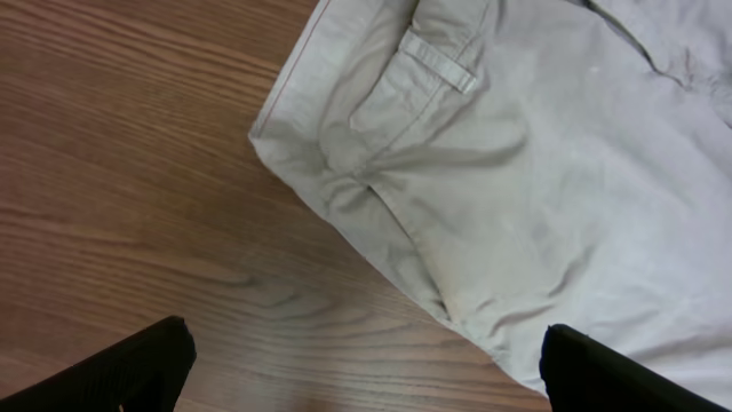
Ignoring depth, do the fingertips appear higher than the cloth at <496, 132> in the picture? No.
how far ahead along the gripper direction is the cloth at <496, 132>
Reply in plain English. Projected onto the approach axis, the distance from the fingertips to the cloth at <496, 132> comes to 203 mm.
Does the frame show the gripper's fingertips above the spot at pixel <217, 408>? Yes.
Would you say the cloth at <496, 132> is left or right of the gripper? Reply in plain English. With the gripper as reference, the cloth at <496, 132> sits to the right.
